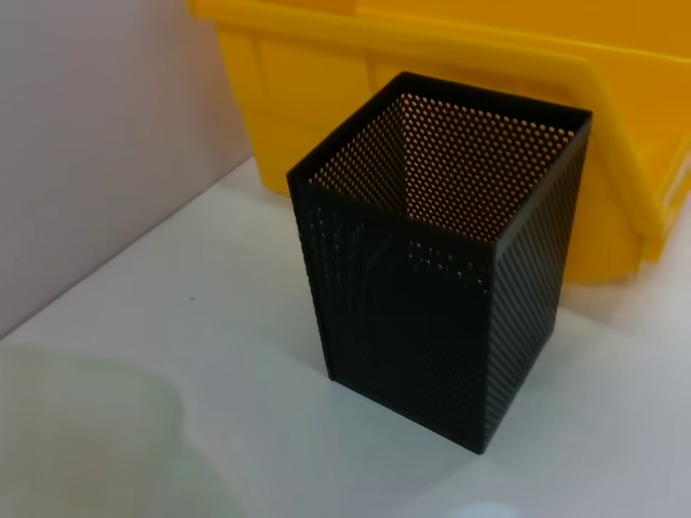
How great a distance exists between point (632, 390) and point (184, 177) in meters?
0.256

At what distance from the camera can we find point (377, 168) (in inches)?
10.34

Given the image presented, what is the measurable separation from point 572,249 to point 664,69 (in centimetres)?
12.2

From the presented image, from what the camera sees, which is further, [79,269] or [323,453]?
[79,269]

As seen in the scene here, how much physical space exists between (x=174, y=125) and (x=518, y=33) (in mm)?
198

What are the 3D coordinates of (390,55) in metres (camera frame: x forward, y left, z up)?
(0.269, -0.021, 0.084)

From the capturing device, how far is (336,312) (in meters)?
0.253

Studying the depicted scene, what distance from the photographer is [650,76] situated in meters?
0.342

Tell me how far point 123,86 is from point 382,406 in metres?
0.195

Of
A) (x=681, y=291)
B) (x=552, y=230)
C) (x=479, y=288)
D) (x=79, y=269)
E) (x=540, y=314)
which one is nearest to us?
(x=479, y=288)

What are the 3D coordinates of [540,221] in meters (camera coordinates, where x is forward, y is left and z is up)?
(0.212, -0.065, 0.013)

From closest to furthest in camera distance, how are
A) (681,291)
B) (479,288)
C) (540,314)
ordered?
1. (479,288)
2. (540,314)
3. (681,291)

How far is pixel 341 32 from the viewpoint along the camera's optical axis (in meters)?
0.274

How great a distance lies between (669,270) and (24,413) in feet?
0.997

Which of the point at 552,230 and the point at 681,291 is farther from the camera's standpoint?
the point at 681,291

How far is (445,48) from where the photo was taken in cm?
25.0

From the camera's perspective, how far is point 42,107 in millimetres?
293

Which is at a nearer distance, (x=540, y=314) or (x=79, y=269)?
(x=540, y=314)

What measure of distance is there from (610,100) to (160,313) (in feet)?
0.747

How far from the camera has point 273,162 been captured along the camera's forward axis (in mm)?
370

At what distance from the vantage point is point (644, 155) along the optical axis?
1.177 ft

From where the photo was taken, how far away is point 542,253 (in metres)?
0.230

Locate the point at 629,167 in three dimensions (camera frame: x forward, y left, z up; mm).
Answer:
(244, -107, 35)
